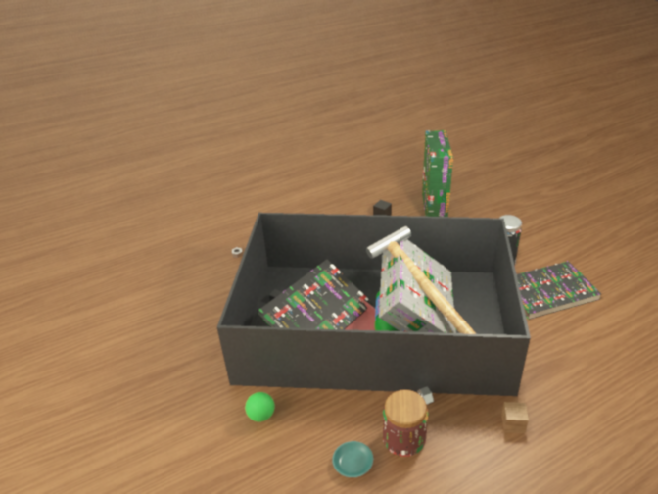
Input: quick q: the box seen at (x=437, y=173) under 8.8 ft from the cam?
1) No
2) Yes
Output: 2) Yes
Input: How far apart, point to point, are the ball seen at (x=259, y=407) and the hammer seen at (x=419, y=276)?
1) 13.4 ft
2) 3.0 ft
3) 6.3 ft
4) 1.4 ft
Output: 4) 1.4 ft
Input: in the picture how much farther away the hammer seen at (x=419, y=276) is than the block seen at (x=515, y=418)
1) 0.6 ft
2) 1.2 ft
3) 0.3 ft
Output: 1) 0.6 ft
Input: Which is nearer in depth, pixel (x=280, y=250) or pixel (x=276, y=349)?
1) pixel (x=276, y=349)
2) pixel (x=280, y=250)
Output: 1) pixel (x=276, y=349)
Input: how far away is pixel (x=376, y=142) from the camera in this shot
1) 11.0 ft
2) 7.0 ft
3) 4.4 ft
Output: 2) 7.0 ft
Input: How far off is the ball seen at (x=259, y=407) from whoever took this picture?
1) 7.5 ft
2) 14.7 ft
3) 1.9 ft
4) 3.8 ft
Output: 4) 3.8 ft
